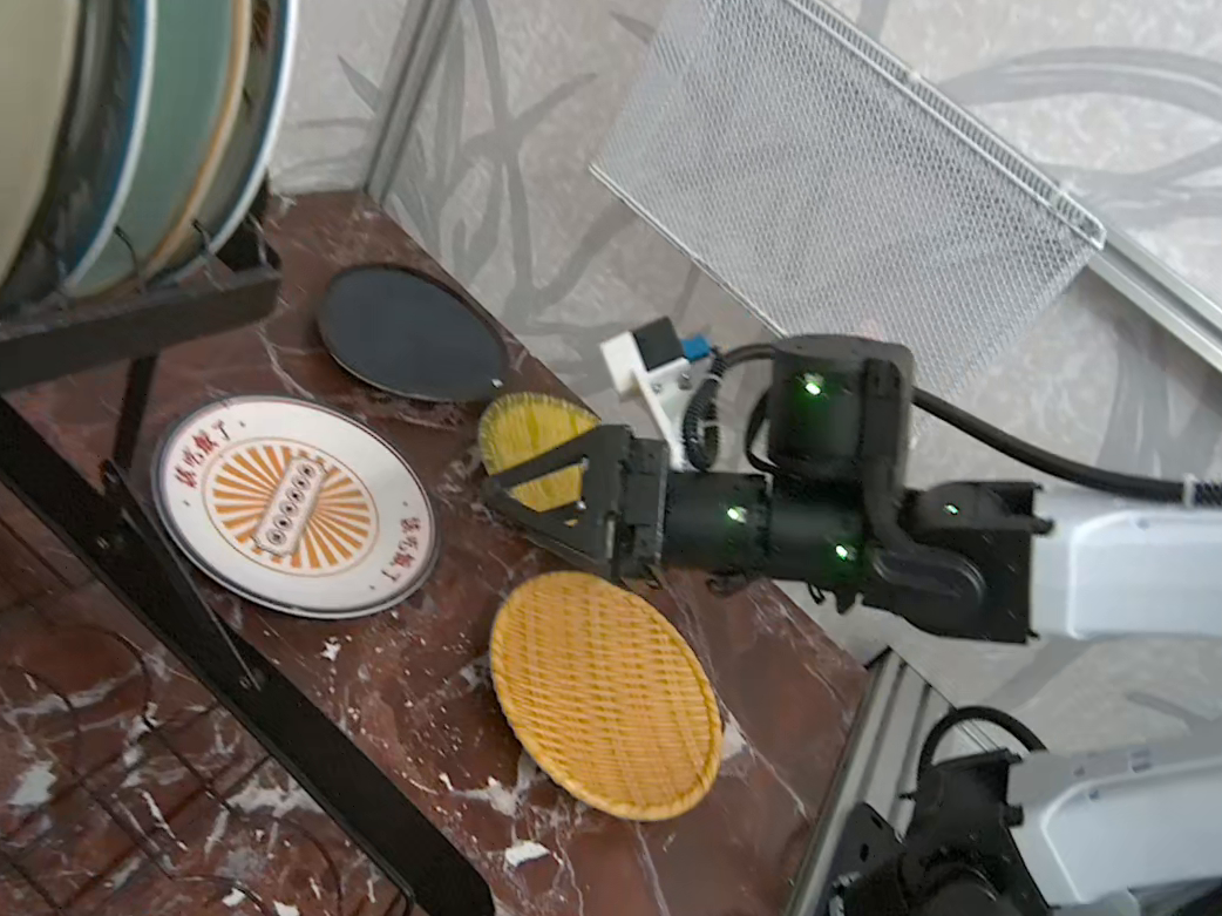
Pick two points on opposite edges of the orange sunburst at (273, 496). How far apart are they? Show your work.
True span: about 10.9 cm
Edge pixels: (218, 460), (361, 555)
Span in the image = sqrt((361 - 218)^2 + (555 - 460)^2) = 172 px
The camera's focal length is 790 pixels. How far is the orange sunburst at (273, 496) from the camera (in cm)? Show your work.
Depth = focal length * true span / span in the image = 790 * 10.9 / 172 = 50.1 cm
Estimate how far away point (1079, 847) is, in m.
0.406
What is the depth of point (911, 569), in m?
0.386
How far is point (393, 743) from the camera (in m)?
0.455
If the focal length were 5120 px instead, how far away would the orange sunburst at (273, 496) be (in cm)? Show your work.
Depth = focal length * true span / span in the image = 5120 * 10.9 / 172 = 324.5 cm
